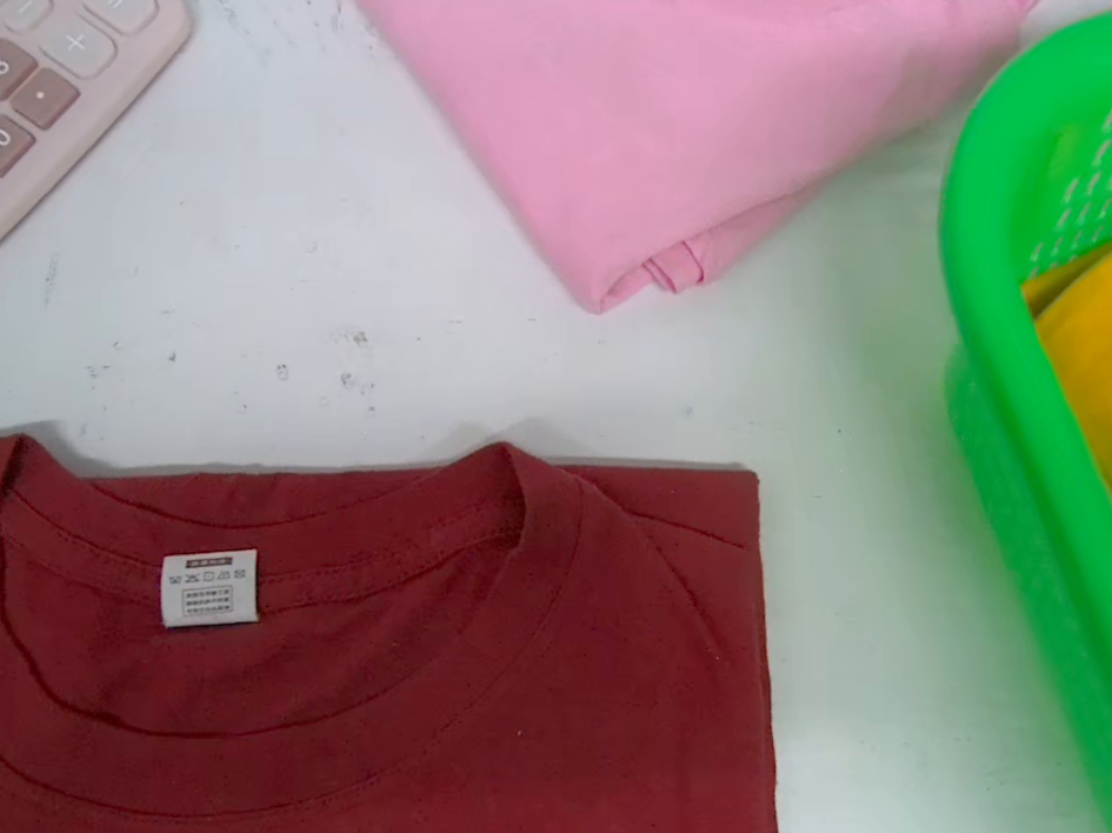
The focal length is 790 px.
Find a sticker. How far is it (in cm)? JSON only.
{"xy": [208, 585], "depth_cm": 23.5}
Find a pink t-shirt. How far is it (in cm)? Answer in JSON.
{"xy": [671, 17], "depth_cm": 28.8}
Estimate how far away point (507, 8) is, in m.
0.293
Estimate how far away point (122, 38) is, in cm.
27.8
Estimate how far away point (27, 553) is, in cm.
23.2
